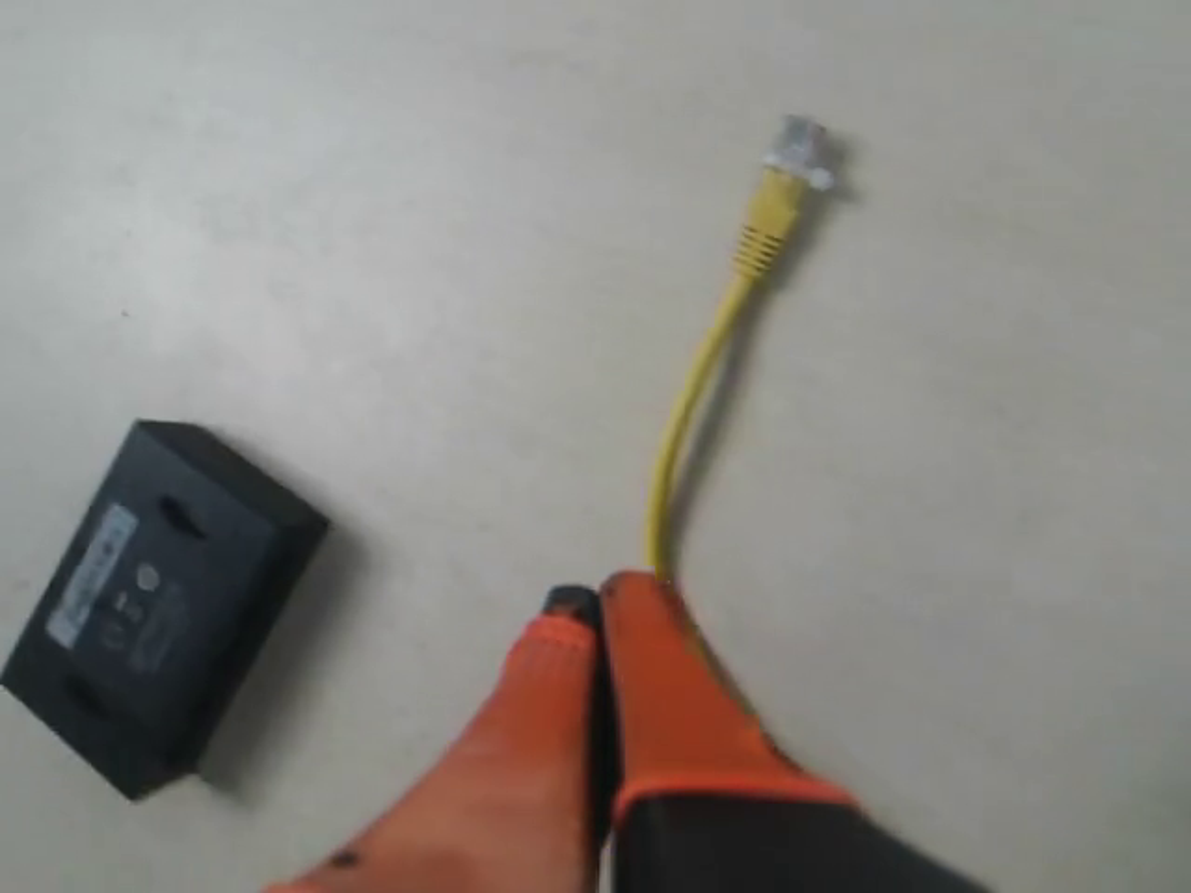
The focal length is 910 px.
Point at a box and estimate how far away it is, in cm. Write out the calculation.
Pixel: (155, 599)
Edges: (63, 556), (253, 661)
Size in pixels = sqrt((253 - 63)^2 + (661 - 556)^2) = 217 px
Physical size ≈ 5.9 cm
Depth = focal length * physical size / size in pixels = 910 * 5.9 / 217 = 24.7 cm
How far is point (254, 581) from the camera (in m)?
0.24
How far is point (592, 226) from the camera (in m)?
0.24
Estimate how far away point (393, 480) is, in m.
0.25
